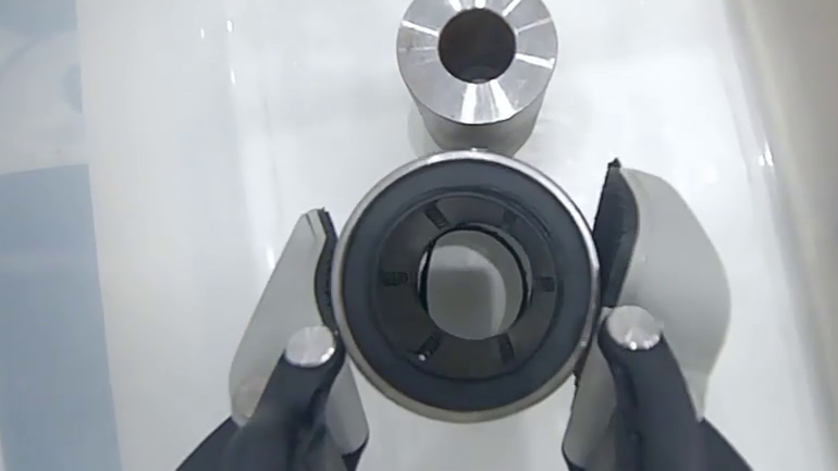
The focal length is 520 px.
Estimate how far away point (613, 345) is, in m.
0.085
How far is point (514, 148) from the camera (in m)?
0.157
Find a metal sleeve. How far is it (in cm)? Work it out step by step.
Position in the image: (478, 114)
Edges: (396, 50), (555, 66)
Span in the image = √((555 - 396)² + (66 - 50)²) = 160 px
True span ≈ 3.7 cm
Depth = focal length · true span / span in the image = 520 · 3.7 / 160 = 12.0 cm
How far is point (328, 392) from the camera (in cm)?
8.1
